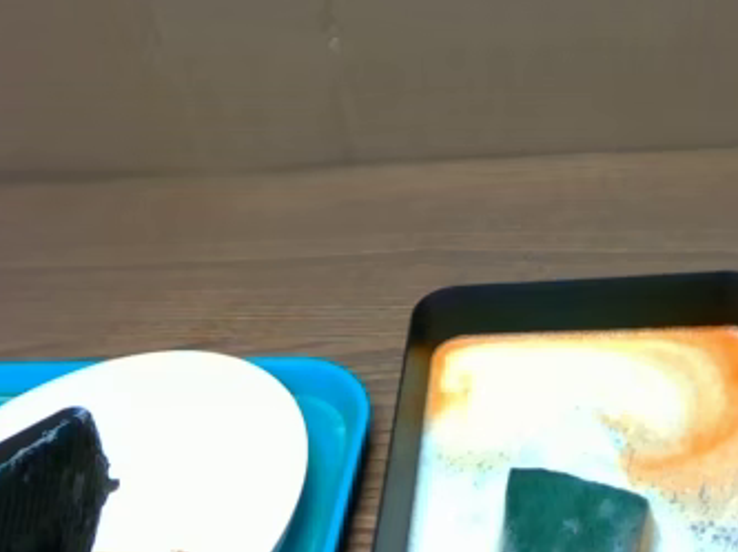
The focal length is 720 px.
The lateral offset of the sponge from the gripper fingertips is 0.047 m right.
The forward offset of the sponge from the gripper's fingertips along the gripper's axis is 0.111 m.
